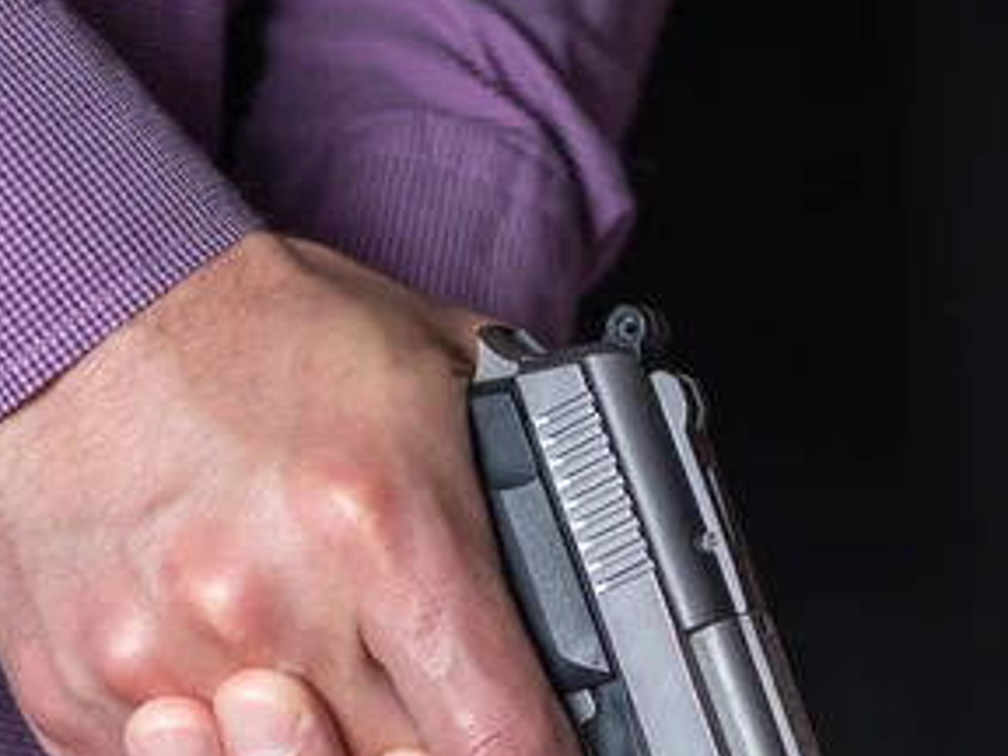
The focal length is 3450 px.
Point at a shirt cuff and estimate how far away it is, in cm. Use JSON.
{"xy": [449, 211], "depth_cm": 88.9}
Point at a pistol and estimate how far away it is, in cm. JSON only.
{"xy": [680, 712], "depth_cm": 76.9}
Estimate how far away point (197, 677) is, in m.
0.759
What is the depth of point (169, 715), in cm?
76.0
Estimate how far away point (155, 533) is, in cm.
74.7
